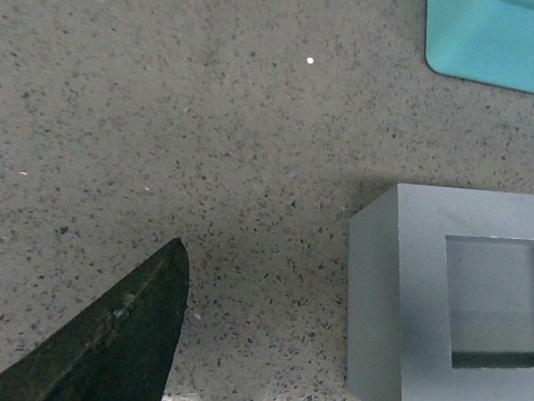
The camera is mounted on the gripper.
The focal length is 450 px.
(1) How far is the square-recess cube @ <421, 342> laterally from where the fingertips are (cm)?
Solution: right 2.4
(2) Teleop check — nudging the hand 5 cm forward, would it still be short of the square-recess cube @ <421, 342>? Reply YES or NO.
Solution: NO
